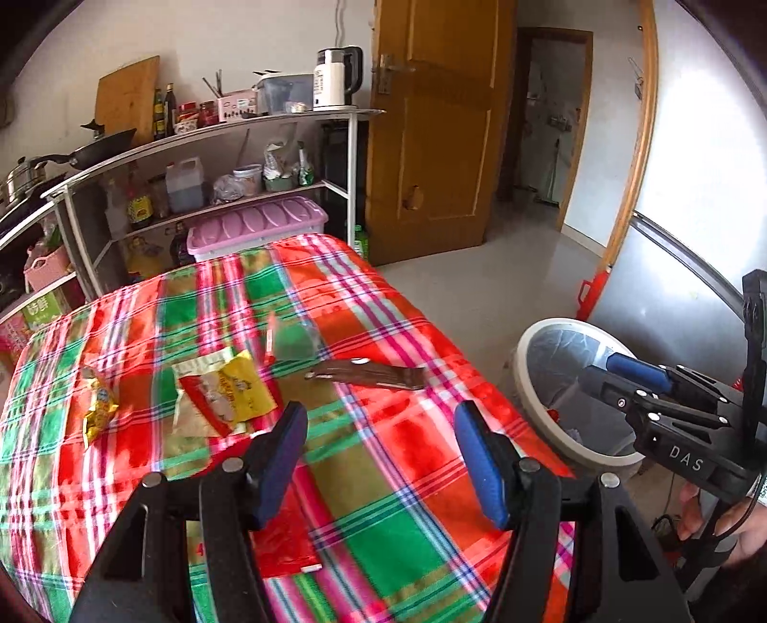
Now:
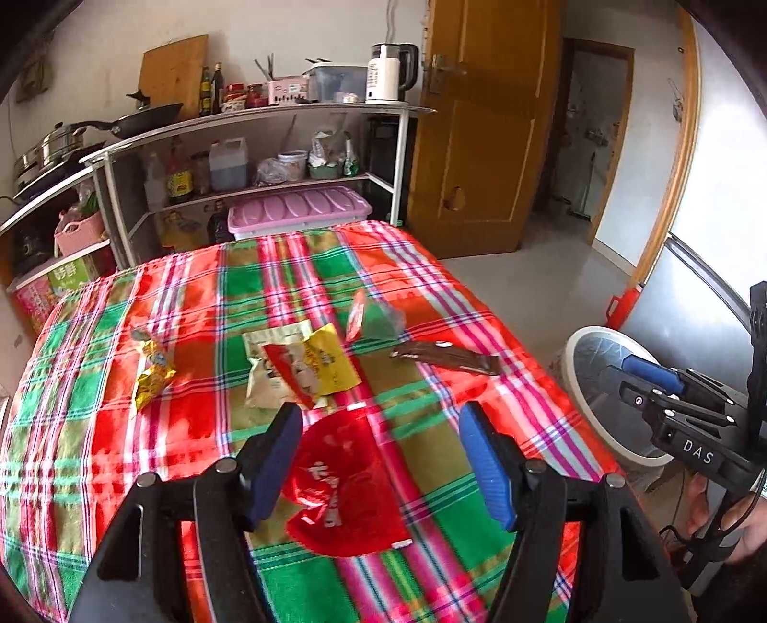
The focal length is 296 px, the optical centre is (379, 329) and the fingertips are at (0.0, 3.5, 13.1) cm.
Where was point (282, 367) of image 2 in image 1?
[197, 397]
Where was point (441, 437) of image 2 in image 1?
[354, 460]
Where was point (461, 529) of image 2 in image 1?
[374, 555]
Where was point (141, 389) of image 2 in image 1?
[89, 424]
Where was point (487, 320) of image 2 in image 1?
[418, 328]
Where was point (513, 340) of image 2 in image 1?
[448, 346]
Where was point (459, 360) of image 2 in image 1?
[376, 376]
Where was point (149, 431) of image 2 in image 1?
[101, 461]
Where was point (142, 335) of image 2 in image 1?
[89, 373]
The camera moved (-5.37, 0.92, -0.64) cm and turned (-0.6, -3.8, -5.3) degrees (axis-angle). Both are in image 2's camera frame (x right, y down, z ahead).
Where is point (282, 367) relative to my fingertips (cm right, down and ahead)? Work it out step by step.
In image 1: (197, 397)
Lens distortion: too large to triangulate
Estimated depth: about 18.9 cm
Right of the camera: about -6.5 cm
Down from the camera: about 2.5 cm
From the fingertips = (right, down, depth) - fingertips = (-6.5, 2.5, 18.9) - (0.0, 3.5, 13.1) = (-6.5, -1.0, 5.8) cm
Between the fingers? no
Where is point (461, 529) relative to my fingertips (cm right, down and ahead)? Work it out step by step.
In image 1: (374, 555)
Lens distortion: too large to triangulate
Estimated depth: about 14.0 cm
Right of the camera: about 4.8 cm
Down from the camera: about 11.8 cm
From the fingertips = (right, down, depth) - fingertips = (4.8, 11.8, 14.0) - (0.0, 3.5, 13.1) = (4.8, 8.3, 0.9) cm
Between the fingers? no
